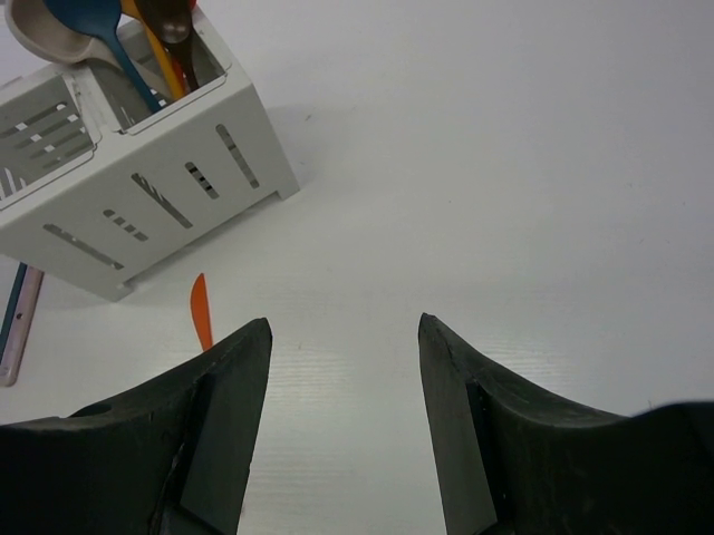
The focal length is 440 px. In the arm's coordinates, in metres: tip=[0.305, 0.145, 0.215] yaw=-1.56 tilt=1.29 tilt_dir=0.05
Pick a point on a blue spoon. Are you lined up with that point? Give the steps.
Blue spoon: pixel (90, 17)
Going straight down, the gripper lands at: (387, 400)
Gap right in the image ≈ -0.165 m
Gap up in the image ≈ 0.212 m
Image right, in the arm's axes = (cos(yaw), sin(yaw)) = (cos(-1.56), sin(-1.56)) = (0.011, -1.000)
Image up, in the arm's axes = (-sin(yaw), cos(yaw)) = (1.000, 0.011)
Move = gap right · image right + gap up · image up = -0.165 · (0.011, -1.000) + 0.212 · (1.000, 0.011) = (0.210, 0.167) m
New position = tip + move = (0.305, 0.145) + (0.210, 0.167) = (0.515, 0.312) m
Distance to move = √(0.210² + 0.167²) = 0.268 m
Lined up (within 0.02 m)? 0.268 ≥ 0.02, so no
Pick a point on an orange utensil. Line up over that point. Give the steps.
Orange utensil: pixel (199, 292)
Going straight down, the gripper lands at: (387, 400)
Gap right in the image ≈ -0.154 m
Gap up in the image ≈ 0.090 m
Image right, in the arm's axes = (cos(yaw), sin(yaw)) = (cos(-1.56), sin(-1.56)) = (0.011, -1.000)
Image up, in the arm's axes = (-sin(yaw), cos(yaw)) = (1.000, 0.011)
Move = gap right · image right + gap up · image up = -0.154 · (0.011, -1.000) + 0.090 · (1.000, 0.011) = (0.088, 0.155) m
New position = tip + move = (0.305, 0.145) + (0.088, 0.155) = (0.393, 0.300) m
Distance to move = √(0.088² + 0.155²) = 0.178 m
Lined up already (within 0.02 m)? 0.178 ≥ 0.02, so no
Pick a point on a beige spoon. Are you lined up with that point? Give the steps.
Beige spoon: pixel (34, 25)
Going straight down, the gripper lands at: (387, 400)
Gap right in the image ≈ -0.195 m
Gap up in the image ≈ 0.202 m
Image right, in the arm's axes = (cos(yaw), sin(yaw)) = (cos(-1.56), sin(-1.56)) = (0.011, -1.000)
Image up, in the arm's axes = (-sin(yaw), cos(yaw)) = (1.000, 0.011)
Move = gap right · image right + gap up · image up = -0.195 · (0.011, -1.000) + 0.202 · (1.000, 0.011) = (0.200, 0.197) m
New position = tip + move = (0.305, 0.145) + (0.200, 0.197) = (0.505, 0.342) m
Distance to move = √(0.200² + 0.197²) = 0.281 m
Lined up (within 0.02 m)? 0.281 ≥ 0.02, so no
